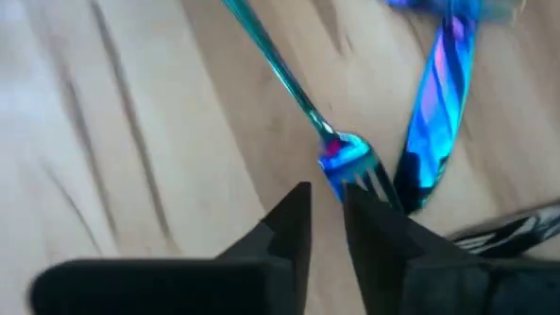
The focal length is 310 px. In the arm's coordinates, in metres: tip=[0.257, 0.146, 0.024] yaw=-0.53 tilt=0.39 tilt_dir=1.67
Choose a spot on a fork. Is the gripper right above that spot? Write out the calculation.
Fork: pixel (351, 165)
Where the gripper would land: (340, 181)
Offset right in the picture ≈ 0.006 m
Offset up in the picture ≈ 0.008 m
Picture right, in the arm's axes = (cos(yaw), sin(yaw)) = (cos(-0.53), sin(-0.53)) = (0.863, -0.506)
Picture up, in the arm's axes = (-sin(yaw), cos(yaw)) = (0.506, 0.863)
Move = offset right * picture right + offset up * picture up = 0.006 * (0.863, -0.506) + 0.008 * (0.506, 0.863) = (0.009, 0.004) m
New position = tip + move = (0.257, 0.146) + (0.009, 0.004) = (0.266, 0.150) m
Distance to move = sqrt(0.009^2 + 0.004^2) = 0.010 m
Lined up (within 0.02 m)? 0.010 < 0.02, so yes
